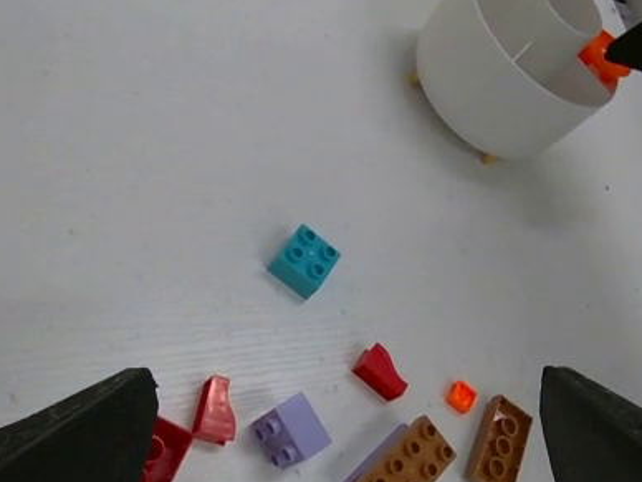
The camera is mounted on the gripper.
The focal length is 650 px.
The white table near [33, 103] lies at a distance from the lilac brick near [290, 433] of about 9.3 in.
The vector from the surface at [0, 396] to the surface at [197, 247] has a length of 5.2 in.
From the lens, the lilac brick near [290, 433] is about 12.9 in away.
